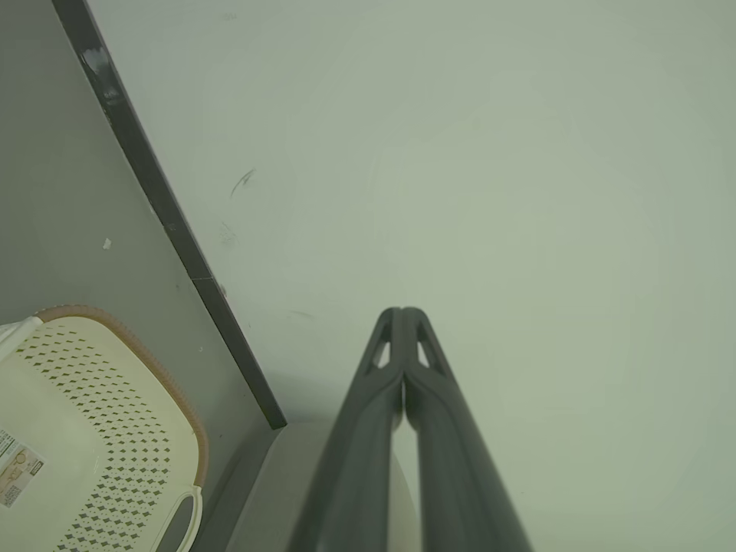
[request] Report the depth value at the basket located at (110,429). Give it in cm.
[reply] 53.5 cm
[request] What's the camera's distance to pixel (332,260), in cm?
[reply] 68.3 cm
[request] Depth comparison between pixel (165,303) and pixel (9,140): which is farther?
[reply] pixel (165,303)
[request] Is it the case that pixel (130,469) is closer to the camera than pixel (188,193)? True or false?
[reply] true
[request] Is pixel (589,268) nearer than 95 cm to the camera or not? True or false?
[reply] true
